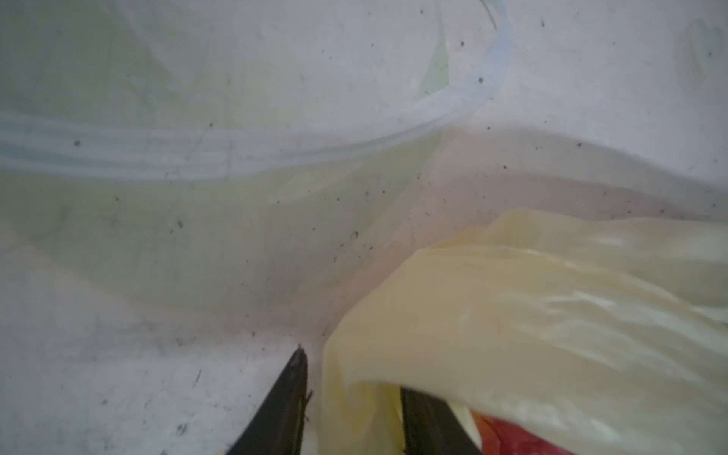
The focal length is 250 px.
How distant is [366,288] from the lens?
0.406 ft

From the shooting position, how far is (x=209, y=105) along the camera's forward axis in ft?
0.352

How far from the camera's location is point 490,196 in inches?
5.42

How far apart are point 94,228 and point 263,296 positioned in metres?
0.069

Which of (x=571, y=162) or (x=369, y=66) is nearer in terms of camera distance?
(x=369, y=66)

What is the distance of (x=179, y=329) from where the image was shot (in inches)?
4.21

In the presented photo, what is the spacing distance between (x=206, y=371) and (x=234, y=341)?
1.6cm

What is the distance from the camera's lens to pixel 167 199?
105 mm

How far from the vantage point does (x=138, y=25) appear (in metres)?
0.101

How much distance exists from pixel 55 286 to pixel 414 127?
6.36 inches

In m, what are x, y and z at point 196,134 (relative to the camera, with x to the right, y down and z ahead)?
(-0.066, -0.033, 0.106)

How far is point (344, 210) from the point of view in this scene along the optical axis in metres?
0.121

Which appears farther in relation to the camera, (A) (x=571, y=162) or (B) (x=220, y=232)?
(A) (x=571, y=162)

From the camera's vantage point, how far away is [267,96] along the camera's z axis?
11.2cm

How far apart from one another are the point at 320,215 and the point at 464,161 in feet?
0.262

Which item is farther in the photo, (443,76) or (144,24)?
(443,76)

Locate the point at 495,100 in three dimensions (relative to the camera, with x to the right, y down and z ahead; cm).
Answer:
(7.5, -6.0, 13.7)

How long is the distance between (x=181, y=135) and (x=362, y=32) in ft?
0.299

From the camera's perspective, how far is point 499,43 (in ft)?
0.449

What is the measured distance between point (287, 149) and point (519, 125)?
0.412ft

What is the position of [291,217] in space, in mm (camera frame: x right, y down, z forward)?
(-29, -1, 116)
